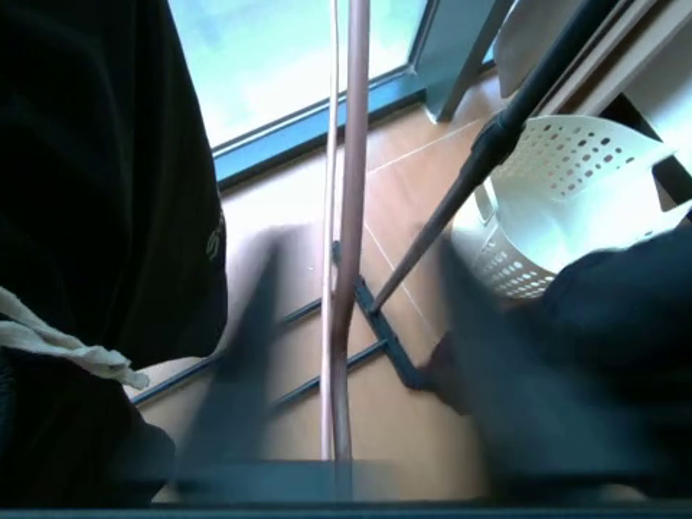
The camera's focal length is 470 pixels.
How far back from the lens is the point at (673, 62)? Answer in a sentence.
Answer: The point at (673, 62) appears at a camera distance of 100.6 cm.
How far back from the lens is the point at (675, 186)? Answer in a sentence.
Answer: The point at (675, 186) appears at a camera distance of 115.7 cm.
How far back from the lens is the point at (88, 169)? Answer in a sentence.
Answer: The point at (88, 169) appears at a camera distance of 21.0 cm.
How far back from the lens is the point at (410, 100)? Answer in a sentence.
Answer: The point at (410, 100) appears at a camera distance of 134.2 cm.
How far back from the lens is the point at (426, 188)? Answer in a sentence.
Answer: The point at (426, 188) appears at a camera distance of 127.6 cm.
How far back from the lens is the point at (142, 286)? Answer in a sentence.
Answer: The point at (142, 286) appears at a camera distance of 29.9 cm.
